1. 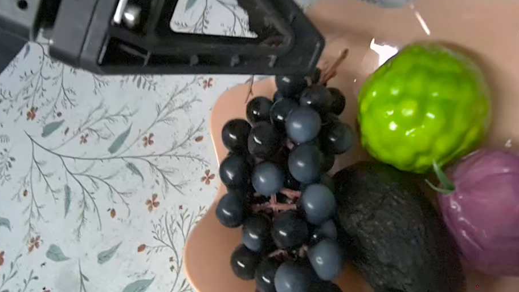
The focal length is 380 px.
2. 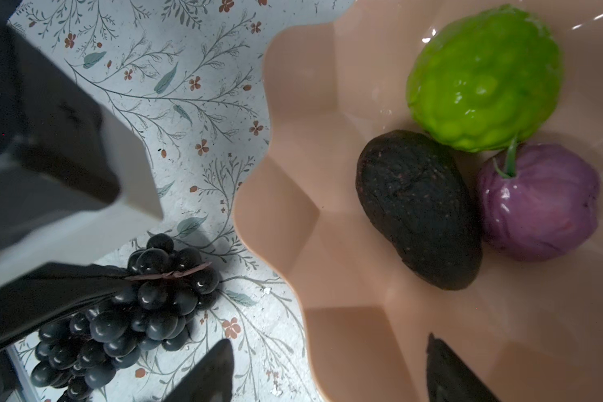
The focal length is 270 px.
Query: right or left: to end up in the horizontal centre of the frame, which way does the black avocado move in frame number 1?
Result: Left
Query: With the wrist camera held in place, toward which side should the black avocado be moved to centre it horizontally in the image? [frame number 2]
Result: Left
